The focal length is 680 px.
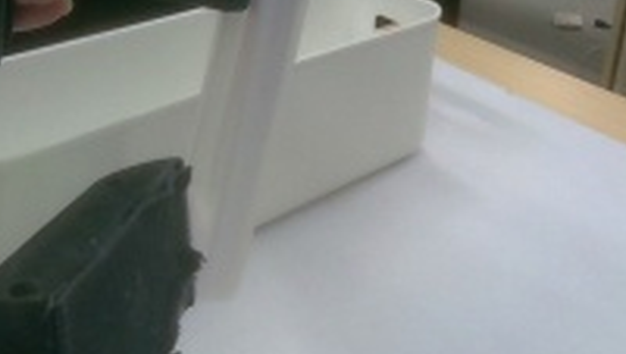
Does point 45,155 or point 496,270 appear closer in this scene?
point 45,155

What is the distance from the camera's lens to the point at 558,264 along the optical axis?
34.0cm

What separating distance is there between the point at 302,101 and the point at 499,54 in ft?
0.993

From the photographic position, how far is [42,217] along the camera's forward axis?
0.948 feet

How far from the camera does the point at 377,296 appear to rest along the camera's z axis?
330 millimetres

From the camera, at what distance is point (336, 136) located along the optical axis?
1.218ft

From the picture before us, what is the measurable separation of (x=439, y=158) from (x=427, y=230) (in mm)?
71

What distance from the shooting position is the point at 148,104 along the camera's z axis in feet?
1.281

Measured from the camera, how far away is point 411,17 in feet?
1.323

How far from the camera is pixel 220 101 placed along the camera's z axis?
0.197m

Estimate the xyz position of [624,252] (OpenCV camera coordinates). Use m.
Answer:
(0.164, 0.040, 0.344)

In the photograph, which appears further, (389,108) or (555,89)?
(555,89)

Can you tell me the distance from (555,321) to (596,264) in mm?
49

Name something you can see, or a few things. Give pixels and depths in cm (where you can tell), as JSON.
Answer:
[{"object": "long white bin", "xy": [129, 111]}, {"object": "tilted case", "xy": [264, 42], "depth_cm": 15.6}]

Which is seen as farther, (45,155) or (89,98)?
(89,98)

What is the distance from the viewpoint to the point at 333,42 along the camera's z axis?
0.459 meters

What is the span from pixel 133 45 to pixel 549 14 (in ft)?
6.939

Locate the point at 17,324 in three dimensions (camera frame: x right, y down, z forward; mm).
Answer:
(-27, 13, 66)
